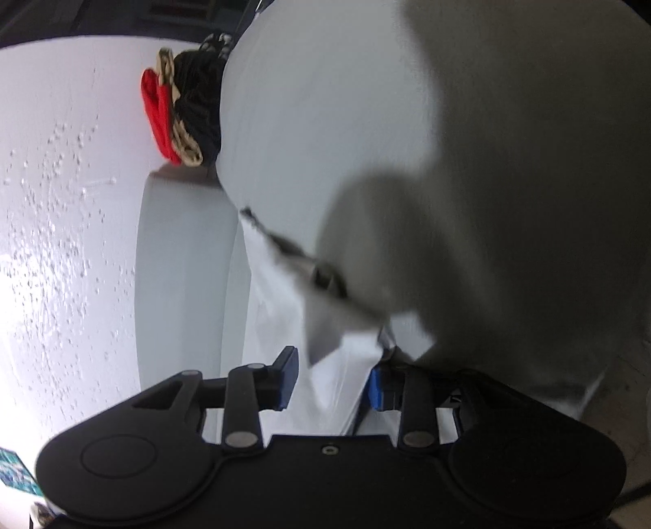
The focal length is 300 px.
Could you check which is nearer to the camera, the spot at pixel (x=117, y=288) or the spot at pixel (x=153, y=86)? The spot at pixel (x=153, y=86) is nearer the lens.
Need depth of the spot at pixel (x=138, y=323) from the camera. Around 644 millimetres.
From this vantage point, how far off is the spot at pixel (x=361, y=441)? 57 millimetres or so.
